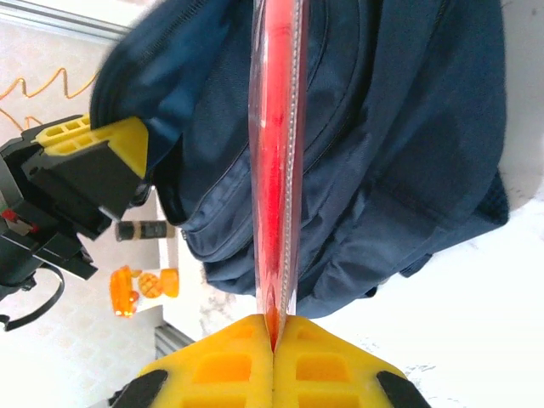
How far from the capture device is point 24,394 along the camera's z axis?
66.4 centimetres

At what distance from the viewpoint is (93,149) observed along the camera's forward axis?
20.0 cm

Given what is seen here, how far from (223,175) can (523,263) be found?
0.177 metres

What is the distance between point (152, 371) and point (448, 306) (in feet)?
0.671

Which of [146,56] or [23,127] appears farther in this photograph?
[23,127]

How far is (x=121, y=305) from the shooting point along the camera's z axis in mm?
600

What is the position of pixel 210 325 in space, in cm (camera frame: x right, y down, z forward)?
(-9.9, 19.1, 53.5)

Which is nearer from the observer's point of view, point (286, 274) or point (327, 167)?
point (286, 274)

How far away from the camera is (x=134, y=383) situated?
60 mm

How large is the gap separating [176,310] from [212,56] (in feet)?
1.928

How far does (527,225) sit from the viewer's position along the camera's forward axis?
6.93 inches

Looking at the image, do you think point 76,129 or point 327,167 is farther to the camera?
point 76,129

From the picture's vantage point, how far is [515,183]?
0.180 m

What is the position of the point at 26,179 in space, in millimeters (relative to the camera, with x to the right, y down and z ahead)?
(-146, -16, 198)

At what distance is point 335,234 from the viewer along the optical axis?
200 mm

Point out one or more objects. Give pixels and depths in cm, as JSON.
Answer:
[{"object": "bag", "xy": [399, 127], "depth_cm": 17.2}, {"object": "small dark bottle", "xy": [144, 229], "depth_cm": 63.9}, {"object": "packet", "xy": [274, 170], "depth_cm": 7.6}]

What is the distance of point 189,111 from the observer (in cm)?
23.0

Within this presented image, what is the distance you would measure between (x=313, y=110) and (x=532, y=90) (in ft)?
0.395
